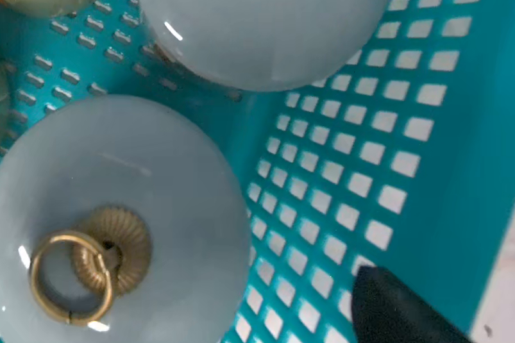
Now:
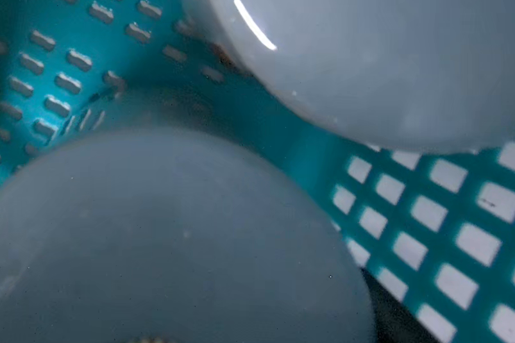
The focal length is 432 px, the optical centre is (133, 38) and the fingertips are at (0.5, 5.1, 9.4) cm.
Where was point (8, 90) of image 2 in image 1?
[17, 100]
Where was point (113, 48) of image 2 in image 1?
[95, 67]
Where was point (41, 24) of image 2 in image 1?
[41, 51]
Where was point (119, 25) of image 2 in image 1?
[99, 49]
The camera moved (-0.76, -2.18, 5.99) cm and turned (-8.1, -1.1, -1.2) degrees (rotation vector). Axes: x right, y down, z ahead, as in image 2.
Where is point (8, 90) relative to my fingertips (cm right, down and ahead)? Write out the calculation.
Same point in image 1: (17, 100)
Lens distortion: small
Without the rotation = (17, 100) rotated by (8.1, 1.1, 1.2) degrees = (26, 36)
Disparity in y = 36 - 90 = -54 px
Pixels from centre = 36 - 38 = -2 px
Depth = (focal length * move down - pixels from centre * move ahead) / disparity = (432 * (-2.18) - (-2) * 5.99) / (-54) = (-941.76 - (-11.98)) / (-54) = -929.78 / (-54) = 17.2 cm
Right of the camera: about -5.0 cm
Down from the camera: about 1.9 cm
Offset = (right, down, depth) - fingertips = (-5.0, 1.9, 17.2) - (0.5, 5.1, 9.4) = (-5.5, -3.2, 7.8) cm
Between the fingers? no
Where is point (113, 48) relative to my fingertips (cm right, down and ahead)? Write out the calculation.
Same point in image 1: (95, 67)
Lens distortion: small
Without the rotation = (95, 67) rotated by (8.1, 1.1, 1.2) degrees = (103, 5)
Disparity in y = 5 - 48 = -43 px
Pixels from centre = 5 - 38 = -33 px
Depth = (focal length * move down - pixels from centre * move ahead) / disparity = (432 * (-2.18) - (-33) * 5.99) / (-43) = (-941.76 - (-197.67)) / (-43) = -744.09 / (-43) = 17.3 cm
Right of the camera = (x - centre x) * depth / focal length = (113 - 133) * 17.3 / 432 = -0.8 cm
Down from the camera = (y - centre y) * depth / focal length = (48 - 38) * 17.3 / 432 = 0.4 cm
Offset = (right, down, depth) - fingertips = (-0.8, 0.4, 17.3) - (0.5, 5.1, 9.4) = (-1.3, -4.7, 7.9) cm
Between the fingers? no
